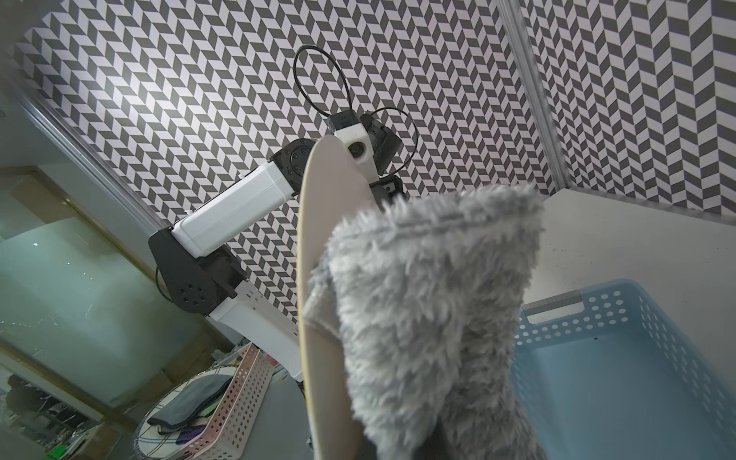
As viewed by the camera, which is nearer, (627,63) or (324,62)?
(627,63)

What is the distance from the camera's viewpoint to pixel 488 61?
60.4cm

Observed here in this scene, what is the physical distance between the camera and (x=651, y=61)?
0.398m

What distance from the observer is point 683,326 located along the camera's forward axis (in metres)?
0.328

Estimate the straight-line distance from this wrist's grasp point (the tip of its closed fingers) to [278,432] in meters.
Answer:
0.638

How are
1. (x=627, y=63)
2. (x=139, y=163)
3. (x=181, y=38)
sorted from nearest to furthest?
1. (x=627, y=63)
2. (x=181, y=38)
3. (x=139, y=163)

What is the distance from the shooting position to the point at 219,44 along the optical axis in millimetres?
537

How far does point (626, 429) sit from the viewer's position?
0.289 metres

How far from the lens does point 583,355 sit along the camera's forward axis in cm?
36.7

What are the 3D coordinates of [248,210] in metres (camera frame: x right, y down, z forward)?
(-0.192, -0.036, 0.376)

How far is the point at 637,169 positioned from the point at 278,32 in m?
0.772

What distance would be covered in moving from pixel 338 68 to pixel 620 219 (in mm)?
657

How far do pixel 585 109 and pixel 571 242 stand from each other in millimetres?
267

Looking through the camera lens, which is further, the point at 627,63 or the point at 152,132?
the point at 152,132

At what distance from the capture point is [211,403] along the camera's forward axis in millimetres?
683

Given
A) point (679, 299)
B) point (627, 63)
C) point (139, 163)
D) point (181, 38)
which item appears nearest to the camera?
point (679, 299)

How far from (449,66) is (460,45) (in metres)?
0.045

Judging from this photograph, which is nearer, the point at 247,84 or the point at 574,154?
the point at 247,84

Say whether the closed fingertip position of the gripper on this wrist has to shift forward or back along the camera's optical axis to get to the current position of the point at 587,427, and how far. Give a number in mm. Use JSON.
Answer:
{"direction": "forward", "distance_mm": 213}

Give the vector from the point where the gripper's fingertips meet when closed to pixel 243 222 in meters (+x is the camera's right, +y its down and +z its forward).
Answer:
(-0.204, -0.070, 0.287)

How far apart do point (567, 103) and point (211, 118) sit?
0.811 m

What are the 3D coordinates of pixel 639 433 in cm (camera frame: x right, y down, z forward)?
(28.5, 20.2, 28.0)

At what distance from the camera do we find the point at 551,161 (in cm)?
70.4

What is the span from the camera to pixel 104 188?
23.33 inches

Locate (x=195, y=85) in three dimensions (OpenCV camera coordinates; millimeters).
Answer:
(-400, -307, 558)

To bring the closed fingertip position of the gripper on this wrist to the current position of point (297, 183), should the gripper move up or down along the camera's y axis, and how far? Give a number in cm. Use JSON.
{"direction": "up", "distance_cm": 12.1}

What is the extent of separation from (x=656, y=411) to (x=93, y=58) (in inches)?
41.87
